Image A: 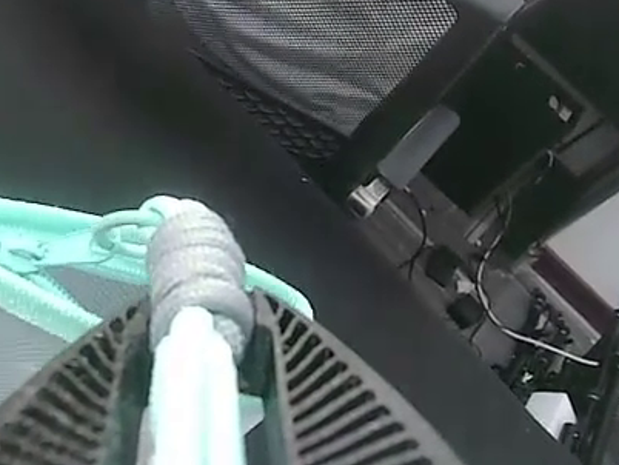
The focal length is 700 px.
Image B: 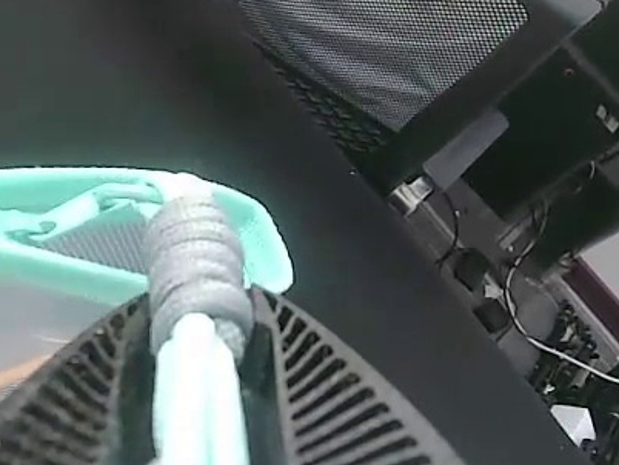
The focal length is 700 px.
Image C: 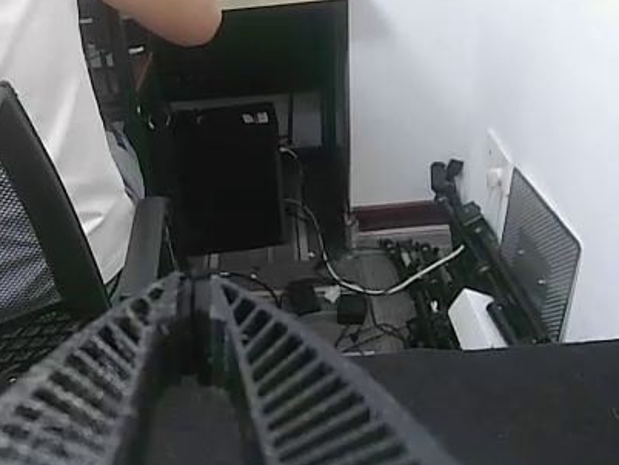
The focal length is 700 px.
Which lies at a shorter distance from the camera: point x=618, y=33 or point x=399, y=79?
Point x=618, y=33.
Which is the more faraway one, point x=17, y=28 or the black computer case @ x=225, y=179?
The black computer case @ x=225, y=179.
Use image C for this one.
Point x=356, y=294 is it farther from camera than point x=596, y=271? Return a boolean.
True
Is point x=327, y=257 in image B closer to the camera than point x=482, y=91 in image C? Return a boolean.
True
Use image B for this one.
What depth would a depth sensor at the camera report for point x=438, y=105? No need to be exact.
24 in.
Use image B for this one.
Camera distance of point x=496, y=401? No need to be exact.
19 in.
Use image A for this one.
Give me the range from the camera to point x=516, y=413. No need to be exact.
20 in.
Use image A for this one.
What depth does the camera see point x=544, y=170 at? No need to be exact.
56 in.
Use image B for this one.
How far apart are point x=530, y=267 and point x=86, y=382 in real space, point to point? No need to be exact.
57 in.
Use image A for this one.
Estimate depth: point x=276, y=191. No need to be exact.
20 in.
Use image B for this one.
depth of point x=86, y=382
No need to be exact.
4 in.
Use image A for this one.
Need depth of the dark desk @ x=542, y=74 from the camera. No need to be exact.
50 in.
